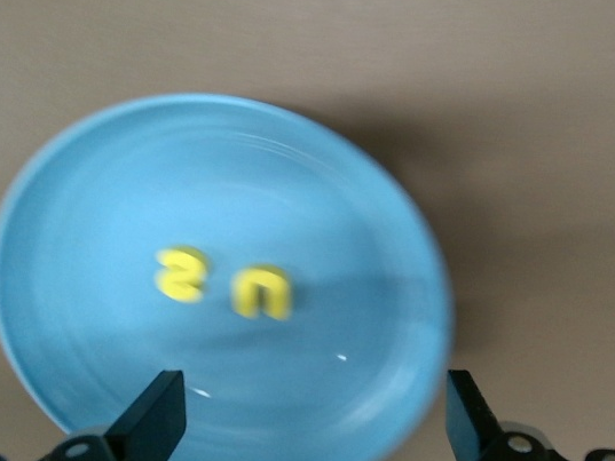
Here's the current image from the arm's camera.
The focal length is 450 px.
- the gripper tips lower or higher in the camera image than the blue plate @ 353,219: lower
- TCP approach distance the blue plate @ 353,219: 2.9cm
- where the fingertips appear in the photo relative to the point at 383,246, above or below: below
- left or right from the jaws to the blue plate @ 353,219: right
